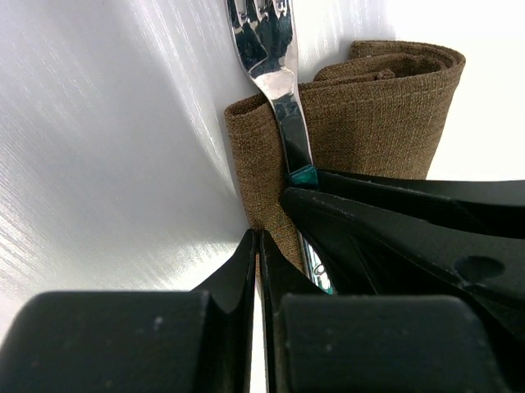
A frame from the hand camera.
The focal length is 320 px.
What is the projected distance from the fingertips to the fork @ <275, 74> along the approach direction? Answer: 22 mm
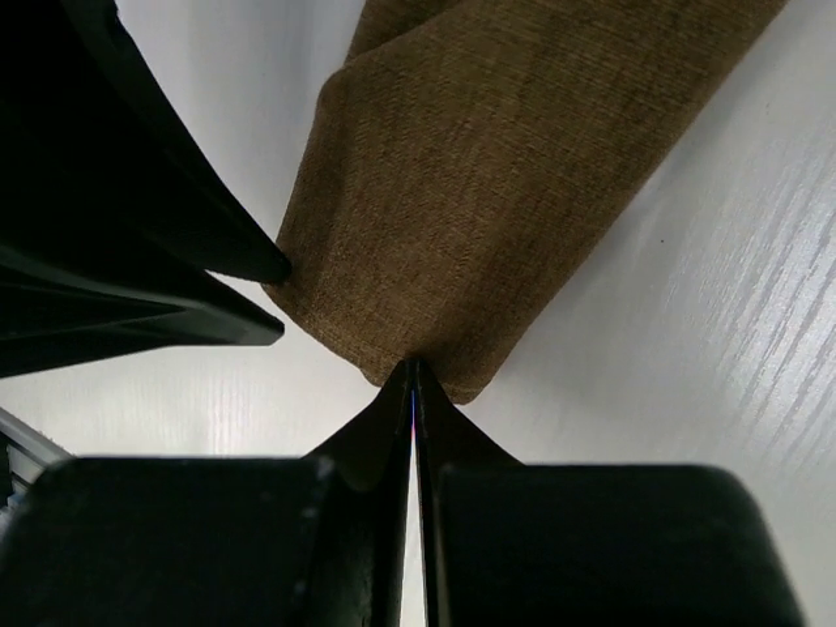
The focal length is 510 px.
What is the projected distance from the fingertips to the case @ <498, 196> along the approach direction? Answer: 21 mm
